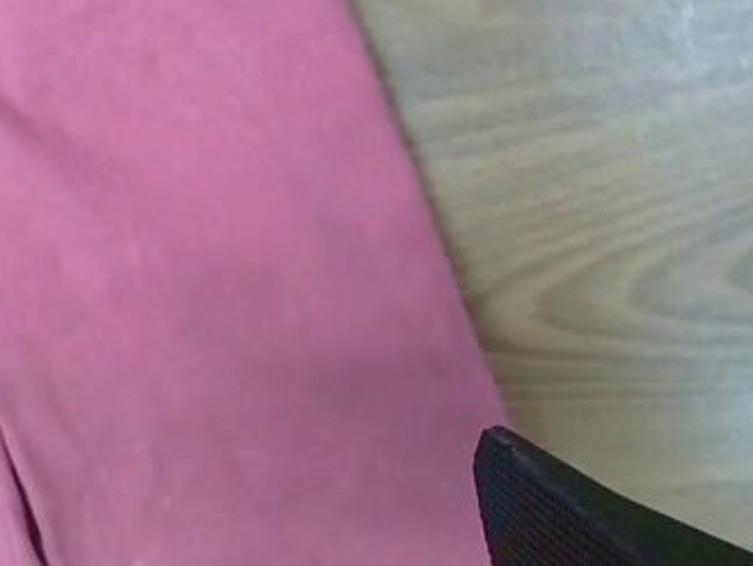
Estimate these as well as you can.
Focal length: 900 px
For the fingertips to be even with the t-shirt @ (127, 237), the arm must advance 83 millimetres.
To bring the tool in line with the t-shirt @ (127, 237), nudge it left.
